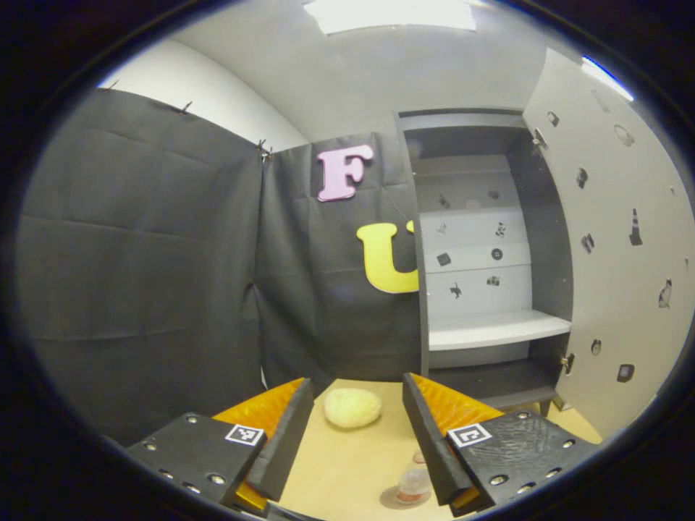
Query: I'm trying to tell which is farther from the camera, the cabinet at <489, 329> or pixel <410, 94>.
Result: Pixel <410, 94>, I'd say.
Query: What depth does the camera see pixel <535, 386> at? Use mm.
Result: About 86 mm from the camera.
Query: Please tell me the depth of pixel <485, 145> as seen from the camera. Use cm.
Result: Depth: 12.4 cm.
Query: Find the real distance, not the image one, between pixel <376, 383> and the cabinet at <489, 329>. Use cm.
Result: Close to 13.0 cm.
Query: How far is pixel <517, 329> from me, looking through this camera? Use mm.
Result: It's about 92 mm away.
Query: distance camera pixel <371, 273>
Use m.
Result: Around 0.195 m.
